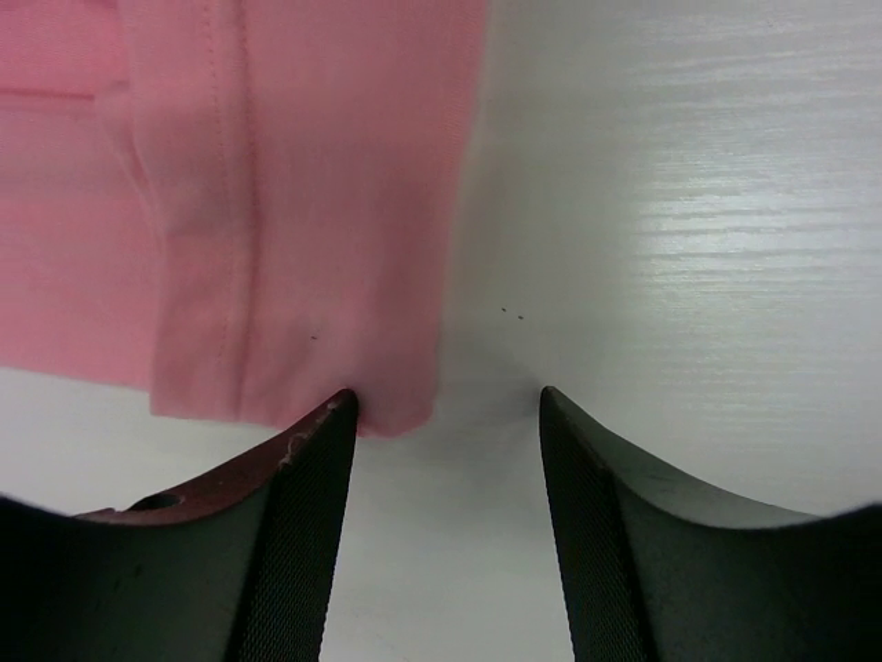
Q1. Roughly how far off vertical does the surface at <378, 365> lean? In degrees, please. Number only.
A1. 85

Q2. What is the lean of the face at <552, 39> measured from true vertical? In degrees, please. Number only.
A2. 90

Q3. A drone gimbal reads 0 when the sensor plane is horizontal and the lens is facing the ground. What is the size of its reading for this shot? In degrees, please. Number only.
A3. 26

